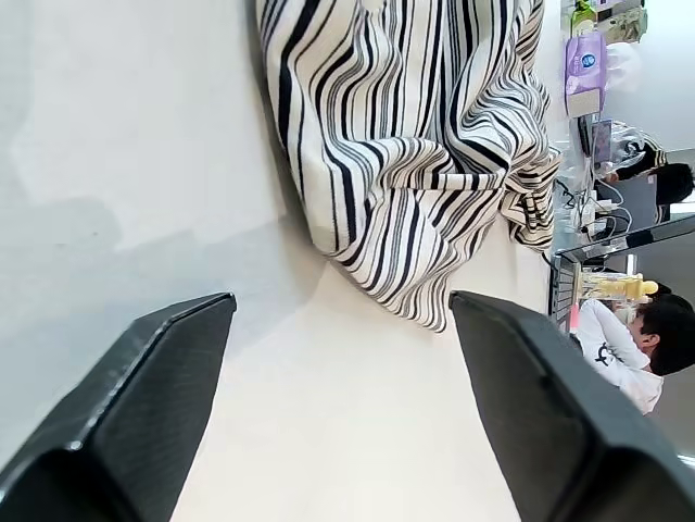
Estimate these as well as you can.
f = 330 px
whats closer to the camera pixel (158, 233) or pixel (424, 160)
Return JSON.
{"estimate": "pixel (158, 233)"}

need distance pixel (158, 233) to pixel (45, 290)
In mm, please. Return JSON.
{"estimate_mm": 28}

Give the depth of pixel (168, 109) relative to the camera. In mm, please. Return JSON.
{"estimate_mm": 92}

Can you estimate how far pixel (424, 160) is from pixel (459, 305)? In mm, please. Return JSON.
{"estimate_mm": 82}

